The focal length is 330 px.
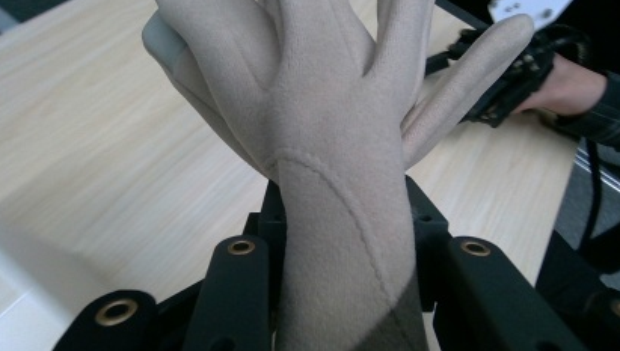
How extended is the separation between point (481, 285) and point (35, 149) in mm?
374

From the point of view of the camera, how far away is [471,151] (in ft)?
1.28

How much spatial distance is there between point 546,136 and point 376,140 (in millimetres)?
444

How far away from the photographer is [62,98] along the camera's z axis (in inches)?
12.80

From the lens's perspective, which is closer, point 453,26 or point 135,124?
point 135,124

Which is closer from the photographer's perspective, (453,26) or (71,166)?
(71,166)

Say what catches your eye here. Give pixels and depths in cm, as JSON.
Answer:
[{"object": "beige glove", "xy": [329, 145], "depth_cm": 8.5}]

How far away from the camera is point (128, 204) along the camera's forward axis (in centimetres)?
29.3

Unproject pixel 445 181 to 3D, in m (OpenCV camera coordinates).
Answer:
(0.151, 0.007, 0.365)

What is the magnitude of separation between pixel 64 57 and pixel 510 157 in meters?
0.52

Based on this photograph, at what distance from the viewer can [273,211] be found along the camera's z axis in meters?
0.09

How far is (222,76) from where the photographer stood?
9.6cm

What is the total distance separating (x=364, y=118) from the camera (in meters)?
0.09

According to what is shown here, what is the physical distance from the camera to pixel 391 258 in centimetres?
7.5

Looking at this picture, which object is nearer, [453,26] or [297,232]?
[297,232]

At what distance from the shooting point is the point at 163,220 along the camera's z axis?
0.961 ft

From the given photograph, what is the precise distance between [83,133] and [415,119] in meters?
0.32

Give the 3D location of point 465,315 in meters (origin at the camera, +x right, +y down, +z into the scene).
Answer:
(0.030, 0.027, 0.063)
